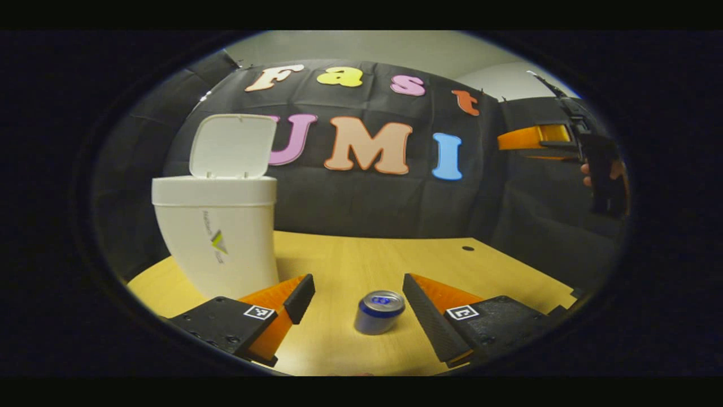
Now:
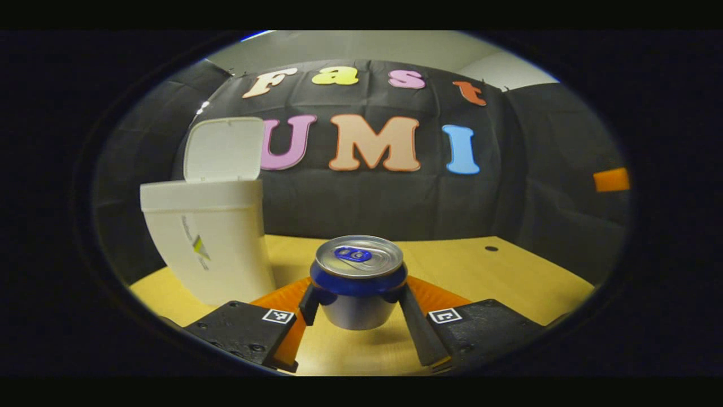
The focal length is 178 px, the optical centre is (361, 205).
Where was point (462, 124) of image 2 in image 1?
[452, 133]
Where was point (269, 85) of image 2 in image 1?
[273, 80]
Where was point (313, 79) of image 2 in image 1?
[318, 78]
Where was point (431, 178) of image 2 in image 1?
[417, 182]
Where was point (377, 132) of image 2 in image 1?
[373, 136]
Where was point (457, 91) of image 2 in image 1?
[454, 100]
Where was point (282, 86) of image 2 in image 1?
[287, 83]
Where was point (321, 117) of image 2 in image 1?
[321, 117]
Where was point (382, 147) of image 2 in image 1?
[375, 150]
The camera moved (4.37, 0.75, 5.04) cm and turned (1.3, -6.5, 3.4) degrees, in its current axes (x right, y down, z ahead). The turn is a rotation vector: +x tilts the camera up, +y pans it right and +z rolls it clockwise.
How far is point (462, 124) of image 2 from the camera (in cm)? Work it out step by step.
Same point in image 1: (452, 133)
Lens distortion: too large to triangulate
Depth ~ 64.4 cm
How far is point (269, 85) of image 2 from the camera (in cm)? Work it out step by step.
Same point in image 1: (273, 80)
Lens distortion: too large to triangulate
Depth ~ 63.4 cm
